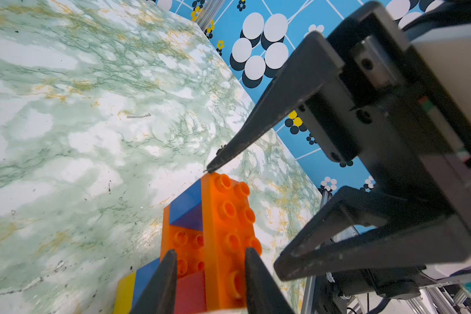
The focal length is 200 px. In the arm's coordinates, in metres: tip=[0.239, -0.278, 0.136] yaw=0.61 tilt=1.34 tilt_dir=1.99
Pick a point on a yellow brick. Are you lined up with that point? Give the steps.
Yellow brick: pixel (125, 288)
Spot straight below the gripper: (206, 258)
Offset right in the picture ≈ 0.000 m
Offset up in the picture ≈ 0.007 m (as if seen from straight overhead; perspective puts the point's pixel below the landing spot)
Picture right, in the arm's axes = (cos(yaw), sin(yaw)) = (cos(0.61), sin(0.61)) = (0.820, 0.573)
Picture up, in the arm's axes = (-sin(yaw), cos(yaw)) = (-0.573, 0.820)
Move = offset right × picture right + offset up × picture up = 0.000 × (0.820, 0.573) + 0.007 × (-0.573, 0.820) = (-0.004, 0.006) m
Target = tip + move = (0.239, -0.278) + (-0.004, 0.006) = (0.235, -0.272) m
Length of the move = √((-0.004)² + 0.006²) = 0.007 m
Lined up (within 0.02 m)? 0.007 < 0.02, so yes
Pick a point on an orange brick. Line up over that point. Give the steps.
Orange brick: pixel (229, 217)
Spot straight below the gripper: (206, 258)
Offset right in the picture ≈ 0.006 m
Offset up in the picture ≈ 0.018 m
Picture right, in the arm's axes = (cos(yaw), sin(yaw)) = (cos(0.61), sin(0.61)) = (0.820, 0.573)
Picture up, in the arm's axes = (-sin(yaw), cos(yaw)) = (-0.573, 0.820)
Move = offset right × picture right + offset up × picture up = 0.006 × (0.820, 0.573) + 0.018 × (-0.573, 0.820) = (-0.005, 0.018) m
Target = tip + move = (0.239, -0.278) + (-0.005, 0.018) = (0.234, -0.260) m
Length of the move = √((-0.005)² + 0.018²) = 0.019 m
Lined up before the move (within 0.02 m)? 0.019 < 0.02, so yes
